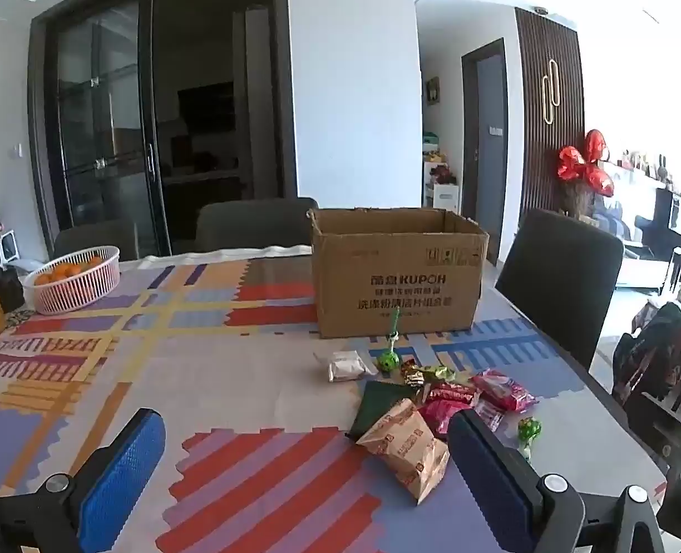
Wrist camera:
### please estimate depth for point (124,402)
32.4 cm

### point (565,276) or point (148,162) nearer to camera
Point (565,276)

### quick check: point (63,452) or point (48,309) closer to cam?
Point (63,452)

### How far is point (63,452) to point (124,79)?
188.5 cm

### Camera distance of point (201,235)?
94.6 cm

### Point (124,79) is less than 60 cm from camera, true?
No

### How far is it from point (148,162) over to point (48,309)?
126.3 cm

